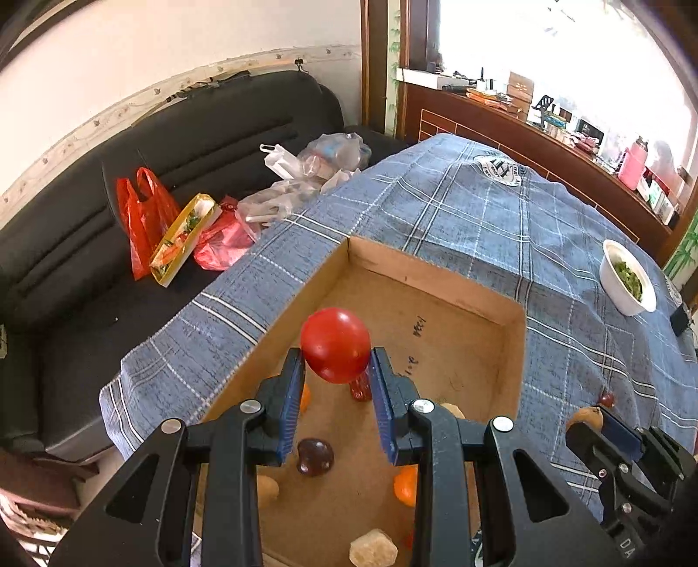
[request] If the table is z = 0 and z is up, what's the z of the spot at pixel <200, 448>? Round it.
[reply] 6 in
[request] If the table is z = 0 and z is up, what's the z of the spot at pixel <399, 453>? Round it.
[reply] 6 in
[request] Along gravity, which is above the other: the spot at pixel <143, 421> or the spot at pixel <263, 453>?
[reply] the spot at pixel <263, 453>
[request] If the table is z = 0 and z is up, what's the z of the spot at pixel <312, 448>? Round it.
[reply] 1 in
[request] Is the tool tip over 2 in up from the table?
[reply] yes
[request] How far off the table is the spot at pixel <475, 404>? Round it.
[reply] 0 in
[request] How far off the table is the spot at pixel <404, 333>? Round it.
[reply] 0 in
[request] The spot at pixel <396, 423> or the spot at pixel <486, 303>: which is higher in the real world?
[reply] the spot at pixel <396, 423>
